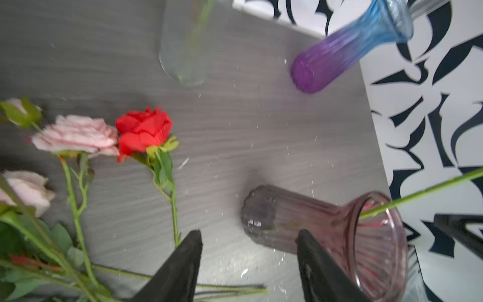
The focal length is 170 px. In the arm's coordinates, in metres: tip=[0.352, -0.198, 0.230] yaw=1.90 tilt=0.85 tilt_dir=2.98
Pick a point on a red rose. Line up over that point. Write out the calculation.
Red rose: pixel (143, 128)
Spot straight below the gripper: (184, 209)
Error right in the image: about -0.068 m
Error up in the image: about 0.101 m
Image right, in the arm's axes = (cos(yaw), sin(yaw)) = (cos(1.90), sin(1.90)) = (-0.323, 0.946)
Image up, in the arm's axes = (-sin(yaw), cos(yaw)) = (-0.946, -0.323)
Move = error right * image right + error up * image up = -0.068 * (-0.323, 0.946) + 0.101 * (-0.946, -0.323) = (-0.074, -0.097) m
Target = tip + move = (0.352, -0.198) + (-0.074, -0.097) = (0.278, -0.295) m
Length of the move = sqrt((-0.074)^2 + (-0.097)^2) = 0.122 m
Already lined up (within 0.02 m)? 0.122 >= 0.02, so no
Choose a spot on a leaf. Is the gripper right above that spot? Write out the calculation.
Leaf: pixel (74, 253)
Spot straight below the gripper: (184, 209)
Error right in the image: about -0.123 m
Error up in the image: about -0.039 m
Image right, in the arm's axes = (cos(yaw), sin(yaw)) = (cos(1.90), sin(1.90)) = (-0.323, 0.946)
Image up, in the arm's axes = (-sin(yaw), cos(yaw)) = (-0.946, -0.323)
Move = error right * image right + error up * image up = -0.123 * (-0.323, 0.946) + (-0.039) * (-0.946, -0.323) = (0.077, -0.104) m
Target = tip + move = (0.352, -0.198) + (0.077, -0.104) = (0.429, -0.302) m
Length of the move = sqrt(0.077^2 + (-0.104)^2) = 0.129 m
Lined up (within 0.02 m)? 0.129 >= 0.02, so no
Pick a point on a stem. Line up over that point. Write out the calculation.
Stem: pixel (68, 266)
Spot straight below the gripper: (184, 209)
Error right in the image: about -0.124 m
Error up in the image: about -0.051 m
Image right, in the arm's axes = (cos(yaw), sin(yaw)) = (cos(1.90), sin(1.90)) = (-0.323, 0.946)
Image up, in the arm's axes = (-sin(yaw), cos(yaw)) = (-0.946, -0.323)
Move = error right * image right + error up * image up = -0.124 * (-0.323, 0.946) + (-0.051) * (-0.946, -0.323) = (0.088, -0.101) m
Target = tip + move = (0.352, -0.198) + (0.088, -0.101) = (0.440, -0.299) m
Length of the move = sqrt(0.088^2 + (-0.101)^2) = 0.134 m
Already lined up (within 0.02 m)? 0.134 >= 0.02, so no
